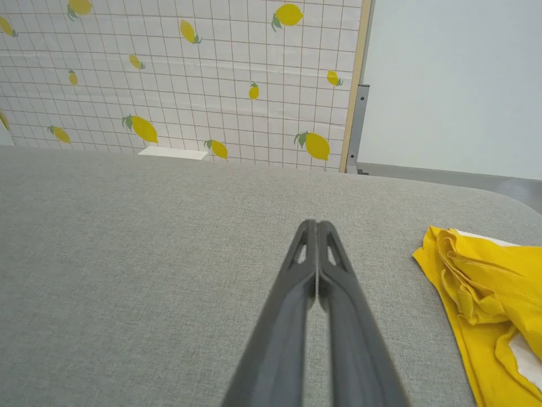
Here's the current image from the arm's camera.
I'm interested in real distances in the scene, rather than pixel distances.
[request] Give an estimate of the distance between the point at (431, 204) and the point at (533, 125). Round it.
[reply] 91cm.
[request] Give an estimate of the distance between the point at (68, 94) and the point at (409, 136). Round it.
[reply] 117cm.
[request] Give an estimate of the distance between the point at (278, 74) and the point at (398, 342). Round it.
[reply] 77cm.
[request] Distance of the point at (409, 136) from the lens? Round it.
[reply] 98cm.
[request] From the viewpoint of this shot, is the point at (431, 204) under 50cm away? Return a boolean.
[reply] True
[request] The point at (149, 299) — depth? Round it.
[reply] 23cm.
